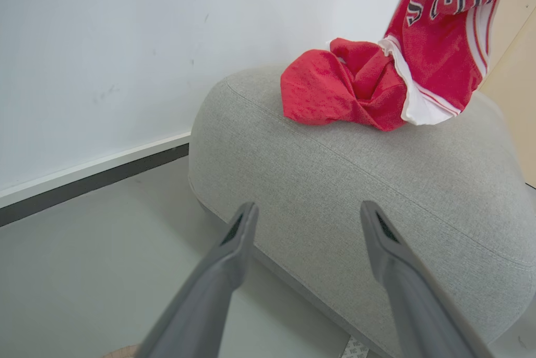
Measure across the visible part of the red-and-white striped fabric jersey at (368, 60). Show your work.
Real size ≈ 23.1 cm
Edge pixels: (295, 60), (487, 60)
Apparent size = 487 - 295 = 192 px
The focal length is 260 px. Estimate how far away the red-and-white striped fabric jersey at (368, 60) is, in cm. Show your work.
Depth = focal length * real size / apparent size = 260 * 23.1 / 192 = 31.3 cm
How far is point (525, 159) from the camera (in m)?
1.283
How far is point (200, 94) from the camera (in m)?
0.648
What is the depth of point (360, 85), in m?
0.334
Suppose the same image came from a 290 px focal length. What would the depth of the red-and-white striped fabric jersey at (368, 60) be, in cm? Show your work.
Depth = focal length * real size / apparent size = 290 * 23.1 / 192 = 34.9 cm
